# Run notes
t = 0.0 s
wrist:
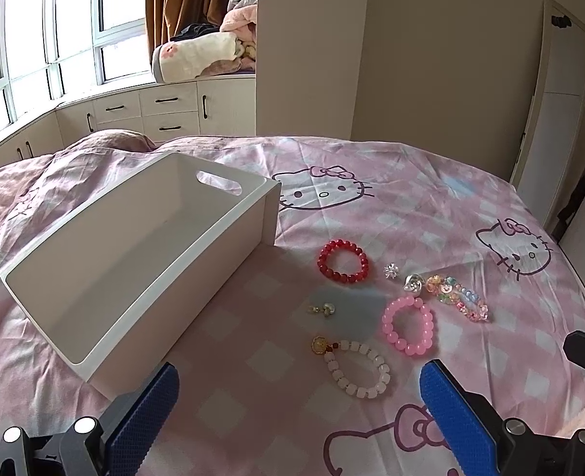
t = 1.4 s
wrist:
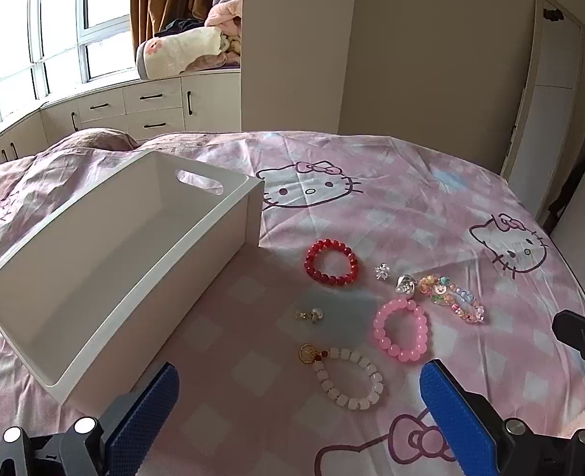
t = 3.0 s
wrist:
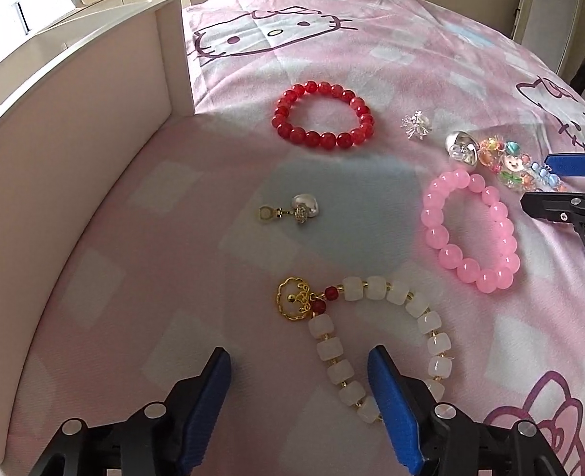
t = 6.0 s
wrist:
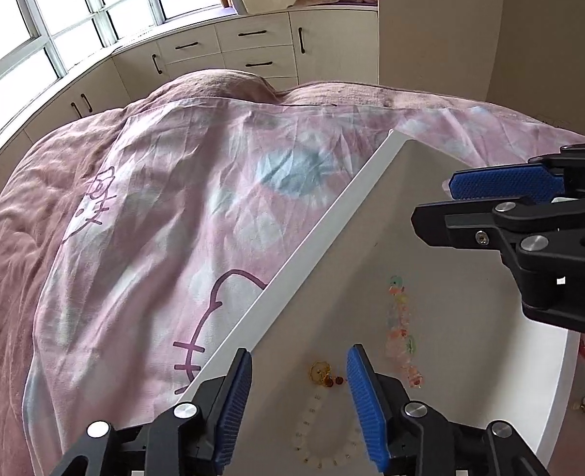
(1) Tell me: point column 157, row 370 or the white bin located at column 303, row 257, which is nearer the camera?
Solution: white bin located at column 303, row 257
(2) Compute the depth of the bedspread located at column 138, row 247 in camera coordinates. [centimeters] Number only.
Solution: 27.2
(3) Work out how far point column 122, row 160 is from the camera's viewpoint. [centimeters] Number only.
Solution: 34.4
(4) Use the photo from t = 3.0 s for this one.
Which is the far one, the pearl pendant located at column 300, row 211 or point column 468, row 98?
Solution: point column 468, row 98
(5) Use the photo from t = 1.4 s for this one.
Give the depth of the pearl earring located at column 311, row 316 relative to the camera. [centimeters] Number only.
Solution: 30.2
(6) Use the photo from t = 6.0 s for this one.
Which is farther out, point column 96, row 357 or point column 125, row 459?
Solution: point column 96, row 357
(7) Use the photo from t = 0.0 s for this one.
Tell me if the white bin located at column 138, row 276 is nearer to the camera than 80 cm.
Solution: Yes
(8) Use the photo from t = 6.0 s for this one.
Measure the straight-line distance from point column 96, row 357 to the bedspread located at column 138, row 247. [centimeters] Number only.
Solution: 11.8
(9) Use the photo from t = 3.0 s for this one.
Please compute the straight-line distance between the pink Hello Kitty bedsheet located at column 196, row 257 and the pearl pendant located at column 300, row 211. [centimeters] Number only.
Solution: 5.4
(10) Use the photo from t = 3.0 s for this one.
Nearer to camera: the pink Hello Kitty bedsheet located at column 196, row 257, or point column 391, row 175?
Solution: pink Hello Kitty bedsheet located at column 196, row 257
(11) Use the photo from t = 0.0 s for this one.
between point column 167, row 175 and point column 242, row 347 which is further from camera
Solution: point column 167, row 175
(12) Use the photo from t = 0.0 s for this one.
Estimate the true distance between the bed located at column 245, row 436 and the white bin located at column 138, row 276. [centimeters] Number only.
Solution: 23.6
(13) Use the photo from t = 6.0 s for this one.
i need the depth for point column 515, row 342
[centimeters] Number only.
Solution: 19.7
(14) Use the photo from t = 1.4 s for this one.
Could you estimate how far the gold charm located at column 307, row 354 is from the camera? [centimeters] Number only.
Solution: 26.7
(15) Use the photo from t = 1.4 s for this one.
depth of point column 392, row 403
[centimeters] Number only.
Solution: 22.8
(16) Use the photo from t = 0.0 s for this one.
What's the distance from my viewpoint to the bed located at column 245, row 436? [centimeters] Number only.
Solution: 20.9
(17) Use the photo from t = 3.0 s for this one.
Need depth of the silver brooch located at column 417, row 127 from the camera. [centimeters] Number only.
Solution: 18.2
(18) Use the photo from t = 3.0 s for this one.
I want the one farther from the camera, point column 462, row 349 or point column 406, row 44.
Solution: point column 406, row 44
